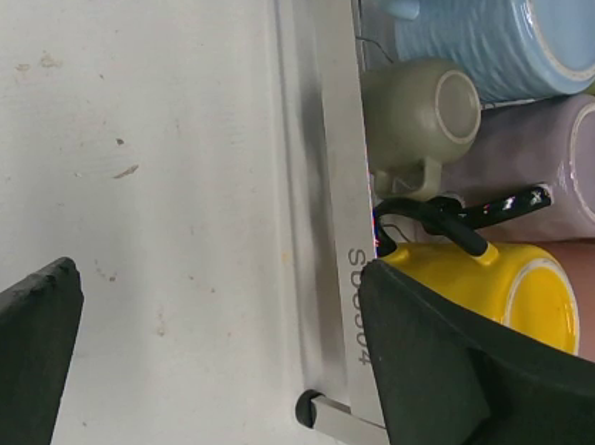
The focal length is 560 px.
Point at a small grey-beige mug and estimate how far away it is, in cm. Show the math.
Pixel: (421, 104)
Opposite edges: (417, 61), (430, 197)
Apparent size = √((430 − 417)² + (197 − 61)²) = 137 px
Actual size ≈ 7.2 cm
Depth = focal length × actual size / apparent size = 560 × 7.2 / 137 = 29.4 cm
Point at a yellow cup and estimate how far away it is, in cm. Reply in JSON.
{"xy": [514, 285], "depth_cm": 25.7}
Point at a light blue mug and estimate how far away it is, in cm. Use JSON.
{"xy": [511, 7], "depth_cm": 27.8}
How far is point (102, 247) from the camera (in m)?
0.29
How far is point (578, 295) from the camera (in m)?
0.31
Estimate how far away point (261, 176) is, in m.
0.34
